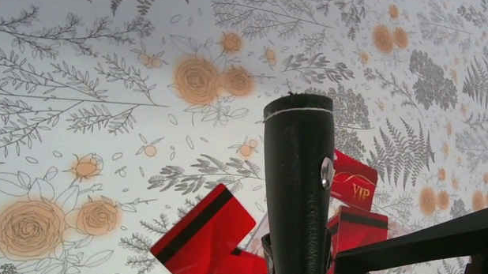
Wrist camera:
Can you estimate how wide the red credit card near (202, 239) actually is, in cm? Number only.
5.3
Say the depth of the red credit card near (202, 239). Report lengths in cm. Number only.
30.2
